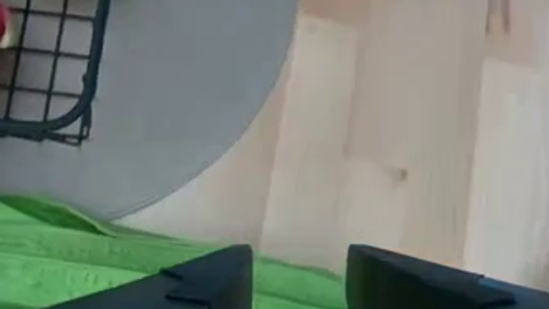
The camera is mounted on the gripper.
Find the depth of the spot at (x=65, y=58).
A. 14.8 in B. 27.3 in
A. 14.8 in

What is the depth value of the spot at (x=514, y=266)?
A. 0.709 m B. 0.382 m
B. 0.382 m

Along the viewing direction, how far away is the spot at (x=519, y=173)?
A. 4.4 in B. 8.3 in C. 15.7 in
C. 15.7 in

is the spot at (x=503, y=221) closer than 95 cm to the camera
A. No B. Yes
B. Yes

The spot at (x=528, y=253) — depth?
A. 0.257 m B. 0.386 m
B. 0.386 m

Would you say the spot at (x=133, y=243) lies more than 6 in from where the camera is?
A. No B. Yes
B. Yes

